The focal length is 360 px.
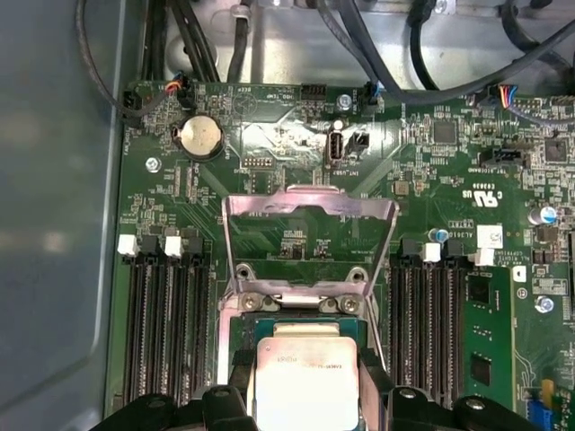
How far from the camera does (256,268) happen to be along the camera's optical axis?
173mm

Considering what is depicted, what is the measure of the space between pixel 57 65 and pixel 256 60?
102mm

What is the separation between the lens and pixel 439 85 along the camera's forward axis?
19.7 cm

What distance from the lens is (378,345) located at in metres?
0.169

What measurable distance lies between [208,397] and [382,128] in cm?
14.4

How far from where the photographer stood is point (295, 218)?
0.576 feet

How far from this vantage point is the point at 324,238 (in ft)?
0.573

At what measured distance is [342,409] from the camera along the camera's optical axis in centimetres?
14.3

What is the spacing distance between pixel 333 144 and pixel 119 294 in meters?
0.124

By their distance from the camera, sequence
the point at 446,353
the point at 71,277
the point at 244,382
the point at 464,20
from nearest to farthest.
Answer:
the point at 244,382 → the point at 71,277 → the point at 446,353 → the point at 464,20

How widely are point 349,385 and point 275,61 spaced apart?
0.168m

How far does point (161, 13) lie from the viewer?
0.199 m

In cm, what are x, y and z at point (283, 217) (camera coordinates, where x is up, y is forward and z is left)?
(0.1, 17.5, 0.1)

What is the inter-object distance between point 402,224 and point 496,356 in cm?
6.9

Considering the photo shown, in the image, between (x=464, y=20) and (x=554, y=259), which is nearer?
(x=554, y=259)

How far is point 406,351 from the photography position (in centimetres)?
16.8

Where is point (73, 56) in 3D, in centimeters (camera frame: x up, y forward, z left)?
(6.4, 13.8, 8.3)

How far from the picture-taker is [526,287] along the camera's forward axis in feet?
0.573

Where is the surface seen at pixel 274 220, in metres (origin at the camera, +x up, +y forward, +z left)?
(-0.001, 0.175, 0.005)

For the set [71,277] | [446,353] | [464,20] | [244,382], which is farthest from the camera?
[464,20]

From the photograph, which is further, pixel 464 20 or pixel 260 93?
pixel 464 20

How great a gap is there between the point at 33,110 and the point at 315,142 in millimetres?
117
